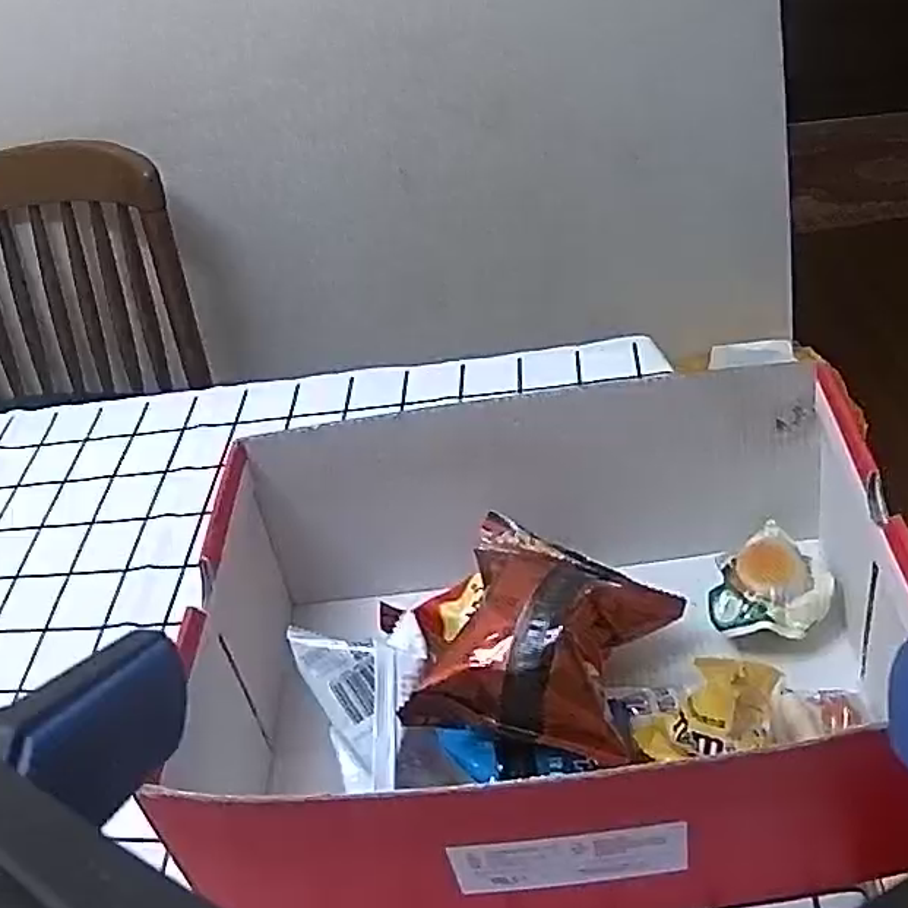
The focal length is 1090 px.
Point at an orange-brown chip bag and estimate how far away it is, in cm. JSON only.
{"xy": [519, 668], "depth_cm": 36.7}
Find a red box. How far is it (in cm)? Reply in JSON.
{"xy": [649, 477], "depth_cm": 51.4}
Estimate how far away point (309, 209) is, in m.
1.37
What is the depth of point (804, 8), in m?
2.79
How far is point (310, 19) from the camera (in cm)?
124.1
